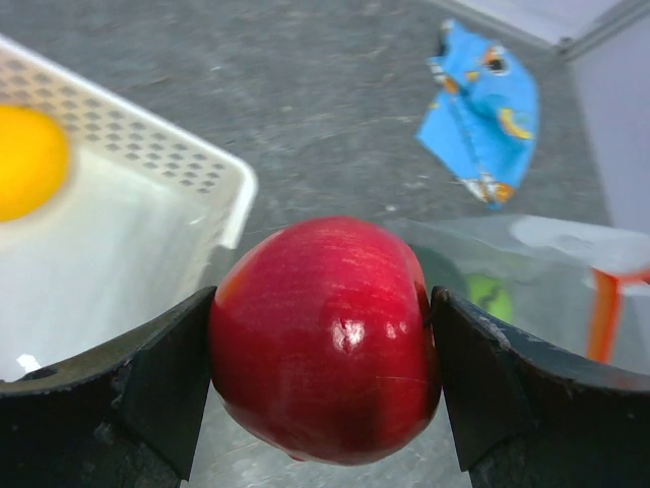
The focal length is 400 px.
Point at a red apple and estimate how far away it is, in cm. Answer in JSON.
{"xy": [323, 353], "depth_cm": 10.4}
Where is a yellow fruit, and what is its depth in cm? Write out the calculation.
Pixel: (35, 151)
Edge pixels: (34, 111), (34, 208)
Size in the image = 208 - 111 = 97 px
Physical size ≈ 6.7 cm
Depth = focal length * physical size / size in the image = 400 * 6.7 / 97 = 27.6 cm
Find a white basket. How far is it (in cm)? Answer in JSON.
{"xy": [201, 177], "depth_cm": 31.0}
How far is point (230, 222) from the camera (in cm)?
27.4
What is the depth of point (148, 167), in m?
0.317
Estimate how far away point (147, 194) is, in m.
0.329
